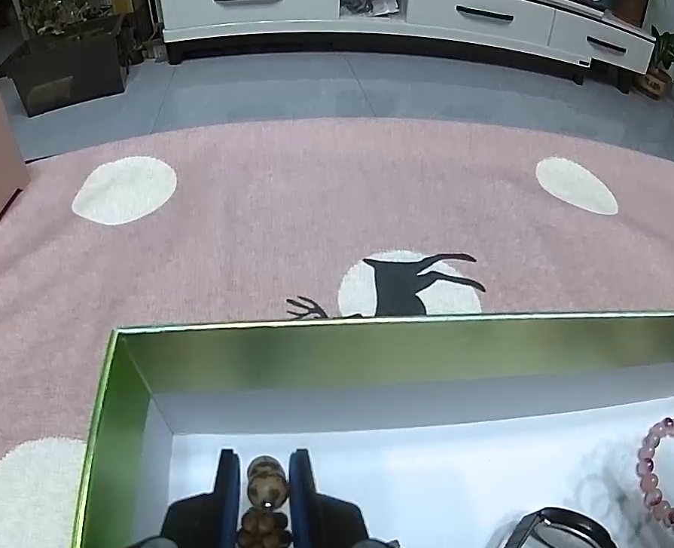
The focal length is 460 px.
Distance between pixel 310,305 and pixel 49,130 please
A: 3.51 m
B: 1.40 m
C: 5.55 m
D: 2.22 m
B

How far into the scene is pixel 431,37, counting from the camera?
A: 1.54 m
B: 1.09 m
A

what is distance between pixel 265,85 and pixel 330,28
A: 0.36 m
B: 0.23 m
A

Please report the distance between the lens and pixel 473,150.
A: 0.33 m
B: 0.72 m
A

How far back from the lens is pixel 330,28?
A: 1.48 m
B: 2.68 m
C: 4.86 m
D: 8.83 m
A

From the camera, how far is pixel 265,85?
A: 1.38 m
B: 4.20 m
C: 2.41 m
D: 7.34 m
A

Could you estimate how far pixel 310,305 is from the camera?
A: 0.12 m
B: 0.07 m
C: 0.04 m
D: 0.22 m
D

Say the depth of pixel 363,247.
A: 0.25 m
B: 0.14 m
A

